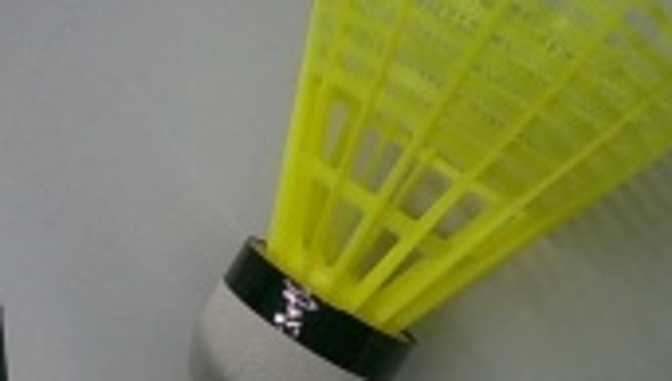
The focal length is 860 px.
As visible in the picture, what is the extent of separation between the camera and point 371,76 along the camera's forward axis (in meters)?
0.10

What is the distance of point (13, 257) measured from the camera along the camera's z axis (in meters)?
0.14

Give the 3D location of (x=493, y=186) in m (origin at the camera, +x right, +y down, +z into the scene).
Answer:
(0.018, 0.000, 0.098)

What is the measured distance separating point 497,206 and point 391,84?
0.061 feet

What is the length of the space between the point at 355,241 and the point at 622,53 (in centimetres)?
3.6

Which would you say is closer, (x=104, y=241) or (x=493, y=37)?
(x=493, y=37)

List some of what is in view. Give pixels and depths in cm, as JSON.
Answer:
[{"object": "yellow skirt", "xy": [528, 56], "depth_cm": 9.2}]

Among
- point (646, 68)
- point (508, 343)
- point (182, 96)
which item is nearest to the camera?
point (646, 68)

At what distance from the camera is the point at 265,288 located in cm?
10.3

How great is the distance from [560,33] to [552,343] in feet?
0.16

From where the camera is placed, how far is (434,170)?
0.10 m

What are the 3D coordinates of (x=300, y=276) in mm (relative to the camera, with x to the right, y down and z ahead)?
(-4, 11, 103)

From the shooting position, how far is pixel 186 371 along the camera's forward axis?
0.13m

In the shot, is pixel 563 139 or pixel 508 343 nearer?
pixel 563 139

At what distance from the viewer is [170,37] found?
6.13 inches

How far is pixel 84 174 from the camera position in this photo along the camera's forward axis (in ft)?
0.48

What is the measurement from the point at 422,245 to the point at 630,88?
0.03 m

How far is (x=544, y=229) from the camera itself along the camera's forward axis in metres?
0.10
